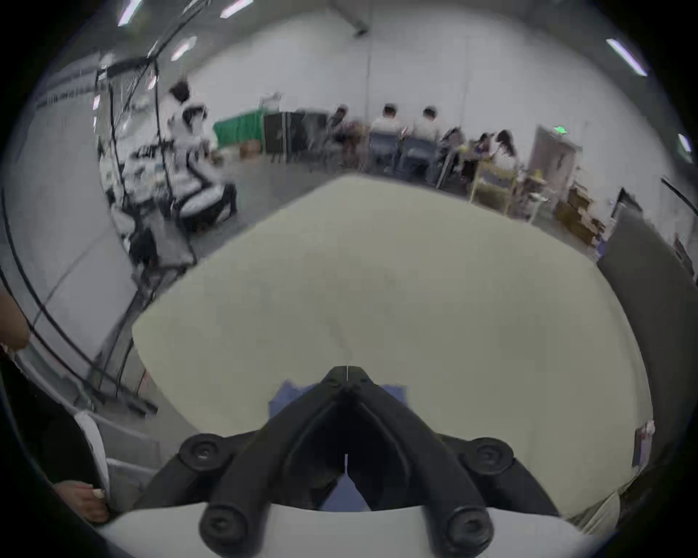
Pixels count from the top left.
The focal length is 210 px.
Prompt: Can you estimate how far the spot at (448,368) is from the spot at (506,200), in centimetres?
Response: roughly 281.6cm

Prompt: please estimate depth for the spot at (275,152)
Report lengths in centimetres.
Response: roughly 413.1cm

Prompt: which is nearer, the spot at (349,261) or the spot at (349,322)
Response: the spot at (349,322)

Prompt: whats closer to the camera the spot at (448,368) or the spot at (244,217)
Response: the spot at (448,368)

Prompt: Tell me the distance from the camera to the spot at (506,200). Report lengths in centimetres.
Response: roughly 206.7cm

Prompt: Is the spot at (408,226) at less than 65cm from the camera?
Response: nope

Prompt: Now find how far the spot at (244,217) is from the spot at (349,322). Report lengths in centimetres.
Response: roughly 229.3cm

